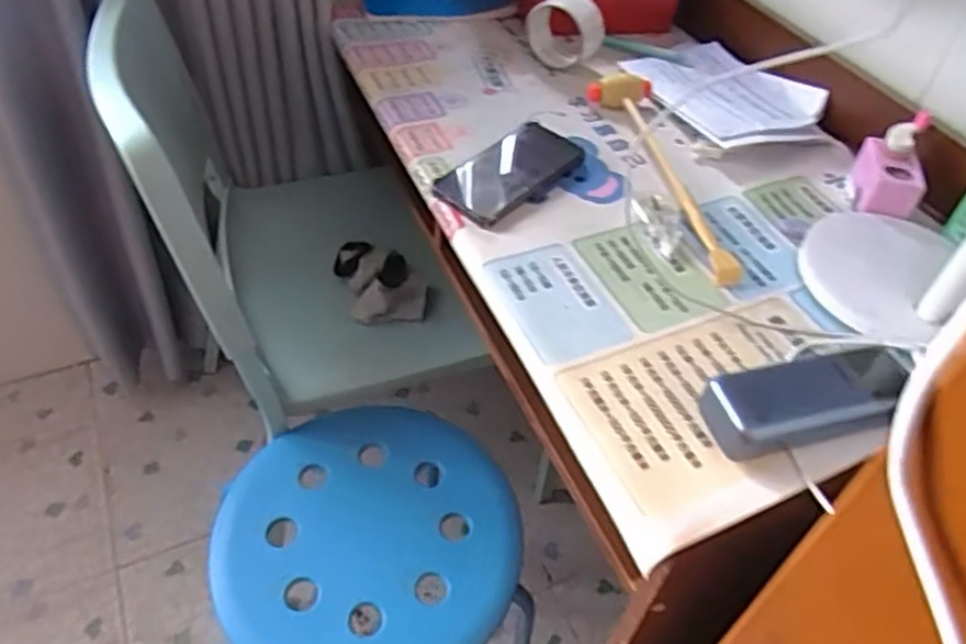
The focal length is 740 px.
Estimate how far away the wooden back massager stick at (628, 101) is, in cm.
77.4
